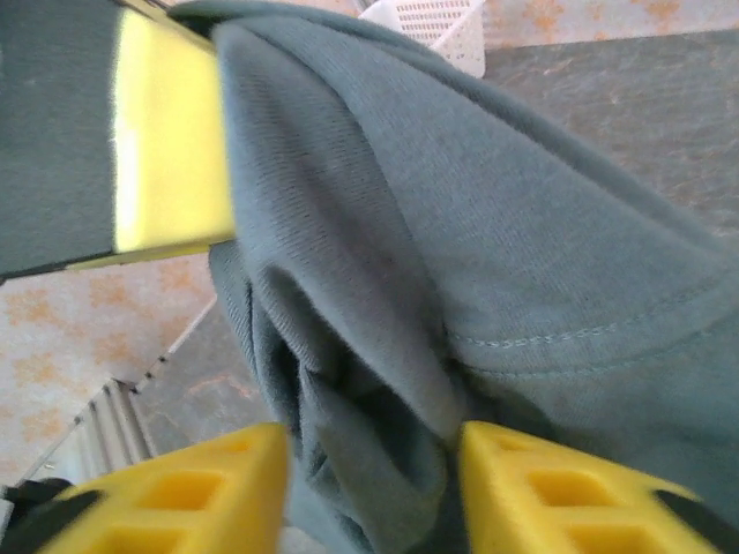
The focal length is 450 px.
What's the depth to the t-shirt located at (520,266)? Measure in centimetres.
Looking through the camera, the t-shirt located at (520,266) is about 7.7 centimetres away.
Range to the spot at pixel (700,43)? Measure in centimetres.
The camera sees the spot at pixel (700,43) at a depth of 44.9 centimetres.
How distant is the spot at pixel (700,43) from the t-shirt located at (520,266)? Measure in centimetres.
Measured point to point, the t-shirt located at (520,266) and the spot at pixel (700,43) are 53.2 centimetres apart.
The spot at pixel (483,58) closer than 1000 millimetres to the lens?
yes
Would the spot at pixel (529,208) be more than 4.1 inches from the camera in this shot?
no
